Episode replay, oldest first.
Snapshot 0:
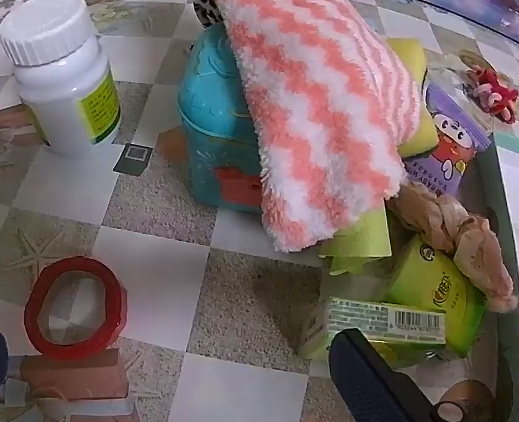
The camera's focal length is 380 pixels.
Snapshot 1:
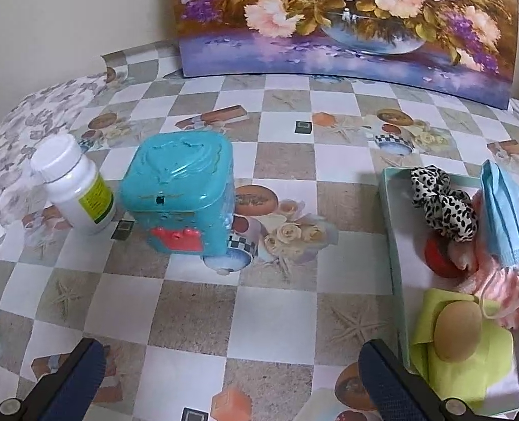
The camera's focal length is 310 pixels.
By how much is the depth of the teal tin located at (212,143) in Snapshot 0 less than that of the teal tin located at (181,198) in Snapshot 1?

40 millimeters

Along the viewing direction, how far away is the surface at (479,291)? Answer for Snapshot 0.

approx. 199 millimeters

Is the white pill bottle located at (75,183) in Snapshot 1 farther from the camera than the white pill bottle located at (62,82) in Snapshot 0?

yes

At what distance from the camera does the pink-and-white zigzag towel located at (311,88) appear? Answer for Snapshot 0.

approx. 133 millimeters

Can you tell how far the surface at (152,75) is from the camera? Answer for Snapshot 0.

approx. 278 millimeters

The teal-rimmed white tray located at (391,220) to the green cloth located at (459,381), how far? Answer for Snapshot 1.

approx. 146 millimeters

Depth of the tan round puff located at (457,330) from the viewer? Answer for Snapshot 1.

approx. 185 millimeters

